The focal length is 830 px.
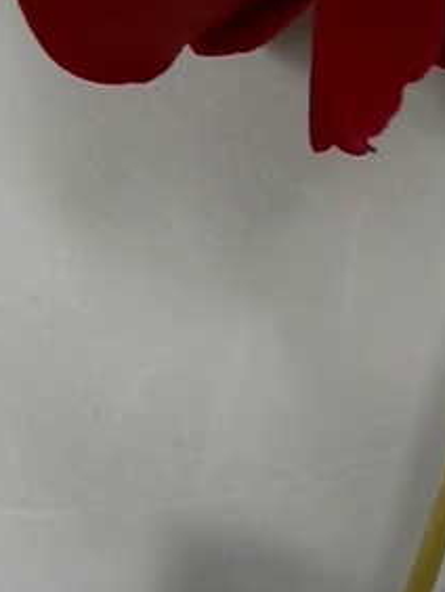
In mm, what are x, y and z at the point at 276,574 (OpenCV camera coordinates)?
(8, 41, 124)

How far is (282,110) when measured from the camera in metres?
0.117

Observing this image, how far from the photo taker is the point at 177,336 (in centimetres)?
12.5

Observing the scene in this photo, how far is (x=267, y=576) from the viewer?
0.124 m

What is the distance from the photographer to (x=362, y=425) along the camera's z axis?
4.66 inches

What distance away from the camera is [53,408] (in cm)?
13.1

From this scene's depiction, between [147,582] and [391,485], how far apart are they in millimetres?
40

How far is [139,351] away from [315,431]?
0.095 ft

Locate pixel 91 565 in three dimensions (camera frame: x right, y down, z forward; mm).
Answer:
(-20, 41, 132)

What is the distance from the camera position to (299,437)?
4.76 inches

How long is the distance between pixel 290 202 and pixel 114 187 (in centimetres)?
2.7

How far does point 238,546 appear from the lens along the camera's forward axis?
0.410ft

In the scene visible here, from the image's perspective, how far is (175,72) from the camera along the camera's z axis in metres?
0.121

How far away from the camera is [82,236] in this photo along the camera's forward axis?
0.127 metres

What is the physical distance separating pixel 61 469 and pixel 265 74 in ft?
0.221

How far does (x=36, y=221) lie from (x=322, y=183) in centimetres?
4.4

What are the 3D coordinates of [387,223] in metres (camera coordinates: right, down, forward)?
(0.023, -0.010, 0.115)

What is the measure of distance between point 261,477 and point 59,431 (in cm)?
3.2
